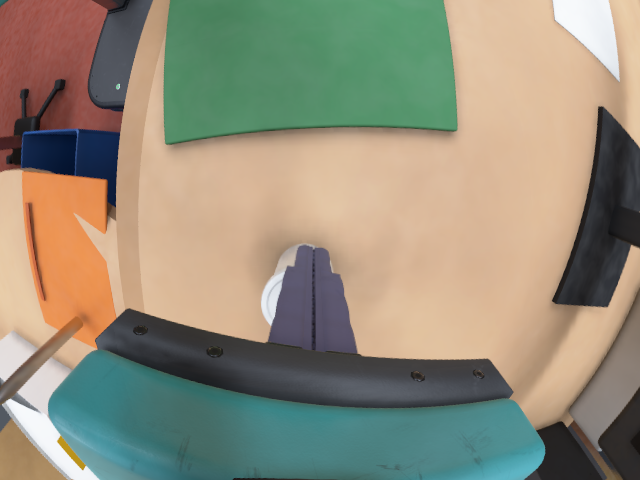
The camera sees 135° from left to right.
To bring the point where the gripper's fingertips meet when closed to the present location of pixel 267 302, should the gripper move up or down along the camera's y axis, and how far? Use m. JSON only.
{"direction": "down", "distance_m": 0.040}

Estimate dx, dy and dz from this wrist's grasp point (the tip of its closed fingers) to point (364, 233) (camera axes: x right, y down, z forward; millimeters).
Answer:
(57, -23, 97)

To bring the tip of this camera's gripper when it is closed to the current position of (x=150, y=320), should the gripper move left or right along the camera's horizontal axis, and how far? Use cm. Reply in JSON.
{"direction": "left", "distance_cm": 4.5}

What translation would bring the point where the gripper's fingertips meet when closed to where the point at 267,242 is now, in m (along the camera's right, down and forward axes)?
(-0.053, -0.013, 0.098)

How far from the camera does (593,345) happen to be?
1.338 feet

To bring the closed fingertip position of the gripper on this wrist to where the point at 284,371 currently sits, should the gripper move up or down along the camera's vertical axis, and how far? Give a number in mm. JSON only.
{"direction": "down", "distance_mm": 18}

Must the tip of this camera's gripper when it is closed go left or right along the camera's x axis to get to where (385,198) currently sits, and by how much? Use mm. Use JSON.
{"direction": "right", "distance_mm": 80}

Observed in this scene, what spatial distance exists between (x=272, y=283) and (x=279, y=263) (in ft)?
0.174

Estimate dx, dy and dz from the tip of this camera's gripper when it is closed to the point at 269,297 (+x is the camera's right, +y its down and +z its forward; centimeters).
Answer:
(-3.8, 3.5, 2.6)

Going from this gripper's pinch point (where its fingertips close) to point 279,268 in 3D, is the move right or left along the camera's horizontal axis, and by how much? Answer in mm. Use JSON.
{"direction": "left", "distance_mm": 32}

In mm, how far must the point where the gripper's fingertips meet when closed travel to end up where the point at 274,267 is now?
118

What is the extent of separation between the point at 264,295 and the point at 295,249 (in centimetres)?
7.4

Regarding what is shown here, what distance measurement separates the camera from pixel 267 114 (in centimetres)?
25.2

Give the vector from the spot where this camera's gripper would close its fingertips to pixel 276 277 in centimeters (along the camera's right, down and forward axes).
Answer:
(-3.0, 1.6, 1.9)

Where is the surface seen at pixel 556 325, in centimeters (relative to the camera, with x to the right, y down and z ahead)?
(46.3, 16.7, 36.8)

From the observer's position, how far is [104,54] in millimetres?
592

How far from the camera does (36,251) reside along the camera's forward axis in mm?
339

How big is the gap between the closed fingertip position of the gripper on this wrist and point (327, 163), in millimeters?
123

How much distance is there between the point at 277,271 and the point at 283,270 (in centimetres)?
2.9

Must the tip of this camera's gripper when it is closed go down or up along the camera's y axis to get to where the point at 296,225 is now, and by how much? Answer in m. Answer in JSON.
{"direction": "up", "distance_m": 0.032}
